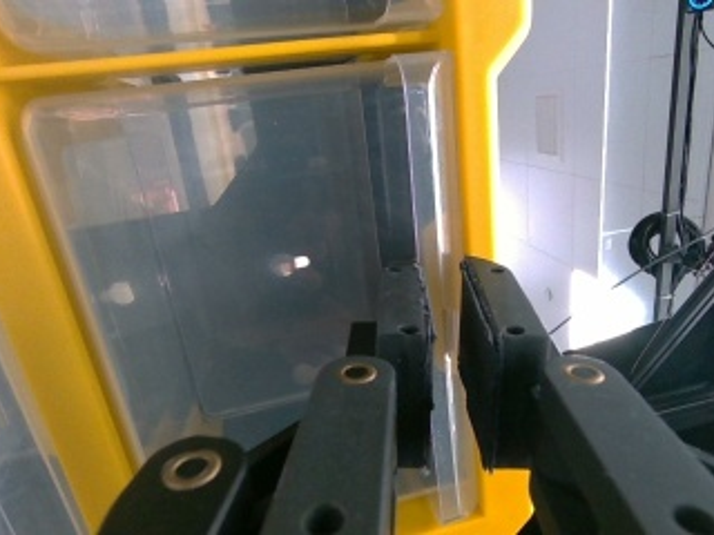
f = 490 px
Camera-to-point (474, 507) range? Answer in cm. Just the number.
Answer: 10.9
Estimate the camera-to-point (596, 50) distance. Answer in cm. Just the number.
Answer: 168.9
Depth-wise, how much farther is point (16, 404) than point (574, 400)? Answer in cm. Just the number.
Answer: 2.5
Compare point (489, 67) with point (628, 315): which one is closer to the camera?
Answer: point (489, 67)
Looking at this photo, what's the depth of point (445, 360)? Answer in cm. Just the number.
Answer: 9.3
